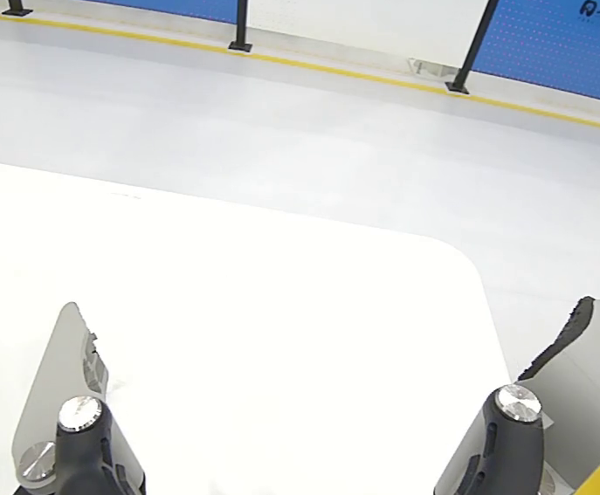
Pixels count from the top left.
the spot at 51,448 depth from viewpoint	0.08 meters
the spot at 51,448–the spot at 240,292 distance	0.28 meters
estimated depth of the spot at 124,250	0.38 meters
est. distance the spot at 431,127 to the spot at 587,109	1.27 meters
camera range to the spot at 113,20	2.58 meters
